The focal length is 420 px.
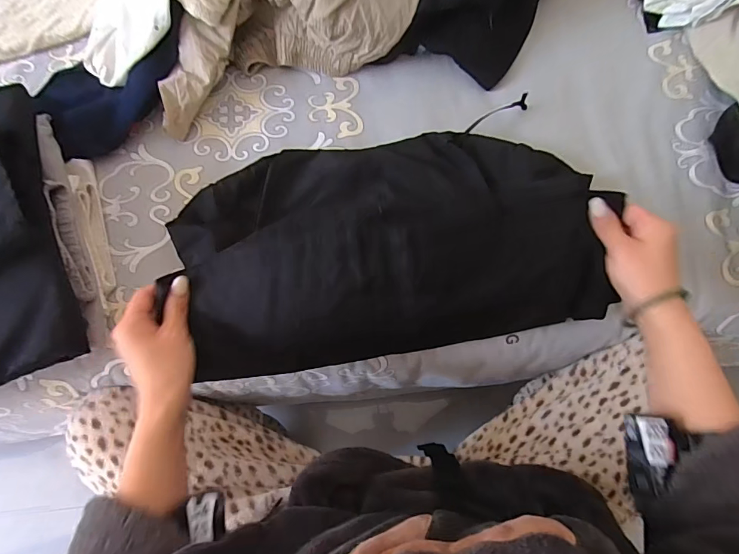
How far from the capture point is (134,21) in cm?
58.1

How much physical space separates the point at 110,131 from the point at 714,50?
85.3cm

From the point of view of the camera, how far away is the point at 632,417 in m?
0.349

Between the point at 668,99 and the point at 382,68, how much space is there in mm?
403

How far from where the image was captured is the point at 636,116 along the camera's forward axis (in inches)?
23.52

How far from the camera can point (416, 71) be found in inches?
26.00

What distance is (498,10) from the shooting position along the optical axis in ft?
1.981

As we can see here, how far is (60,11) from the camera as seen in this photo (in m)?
0.717

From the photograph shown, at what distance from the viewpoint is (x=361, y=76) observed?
0.662 metres

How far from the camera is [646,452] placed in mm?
337

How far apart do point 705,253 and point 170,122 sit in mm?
716

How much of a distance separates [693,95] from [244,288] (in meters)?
0.671

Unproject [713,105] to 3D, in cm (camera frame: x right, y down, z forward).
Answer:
(47.8, -23.5, 61.3)

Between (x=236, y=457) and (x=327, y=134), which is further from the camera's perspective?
(x=327, y=134)

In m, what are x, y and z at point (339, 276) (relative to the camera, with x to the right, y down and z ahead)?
(-0.028, 0.002, 0.387)

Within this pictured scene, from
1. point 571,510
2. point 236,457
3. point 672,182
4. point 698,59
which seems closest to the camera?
point 571,510

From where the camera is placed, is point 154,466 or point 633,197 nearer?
point 154,466

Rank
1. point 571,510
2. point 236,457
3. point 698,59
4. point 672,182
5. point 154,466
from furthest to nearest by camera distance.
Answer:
point 698,59, point 672,182, point 236,457, point 571,510, point 154,466

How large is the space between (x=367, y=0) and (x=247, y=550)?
62.5cm

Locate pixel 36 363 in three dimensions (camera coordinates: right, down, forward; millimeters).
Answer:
(-358, 95, 447)

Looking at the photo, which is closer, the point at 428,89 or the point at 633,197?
the point at 633,197

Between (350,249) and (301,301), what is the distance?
0.066 meters

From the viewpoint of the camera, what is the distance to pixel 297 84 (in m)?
0.658
